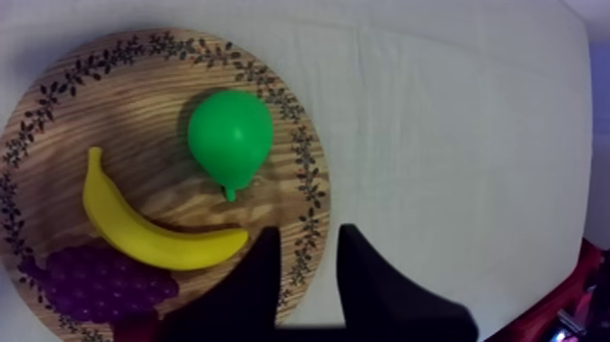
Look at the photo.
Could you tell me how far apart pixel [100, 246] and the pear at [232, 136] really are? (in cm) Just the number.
14.8
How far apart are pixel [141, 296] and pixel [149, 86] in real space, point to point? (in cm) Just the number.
17.6
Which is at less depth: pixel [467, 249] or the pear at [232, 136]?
pear at [232, 136]
